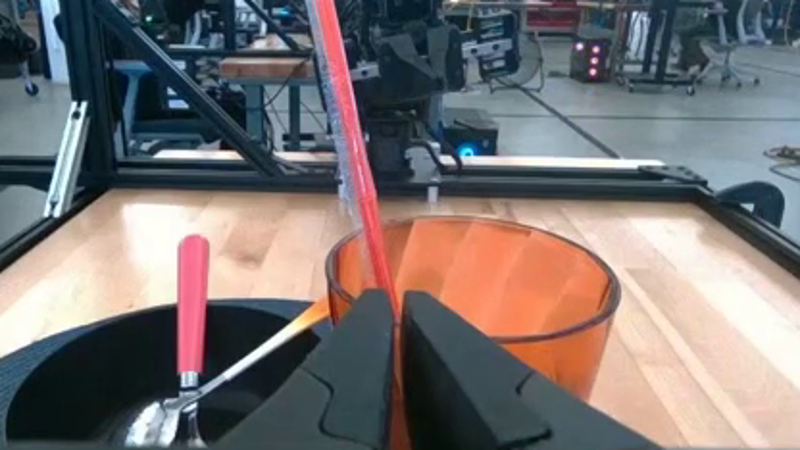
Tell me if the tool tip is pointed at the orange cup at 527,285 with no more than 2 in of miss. No
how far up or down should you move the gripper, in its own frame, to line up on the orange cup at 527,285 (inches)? 1.7 in down
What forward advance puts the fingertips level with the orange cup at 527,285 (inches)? Approximately 4.2 in
